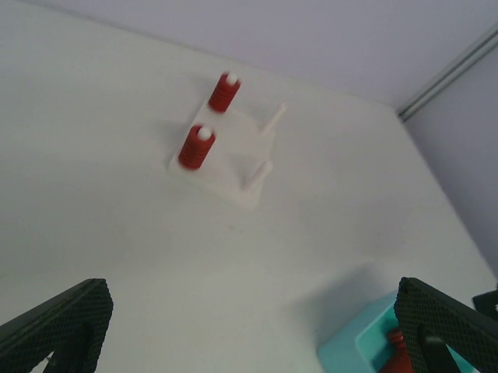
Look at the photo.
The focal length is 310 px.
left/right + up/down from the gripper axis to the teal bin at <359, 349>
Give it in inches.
4.0 in to the right / 7.2 in down
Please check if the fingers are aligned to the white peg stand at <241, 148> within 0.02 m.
no
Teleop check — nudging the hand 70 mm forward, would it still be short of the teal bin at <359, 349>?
yes
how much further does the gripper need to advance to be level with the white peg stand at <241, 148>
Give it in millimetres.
339 mm
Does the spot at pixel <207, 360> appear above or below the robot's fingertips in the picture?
below
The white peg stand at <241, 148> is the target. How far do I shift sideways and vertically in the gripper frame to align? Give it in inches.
0.4 in to the left / 2.3 in down
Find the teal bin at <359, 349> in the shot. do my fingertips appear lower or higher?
higher
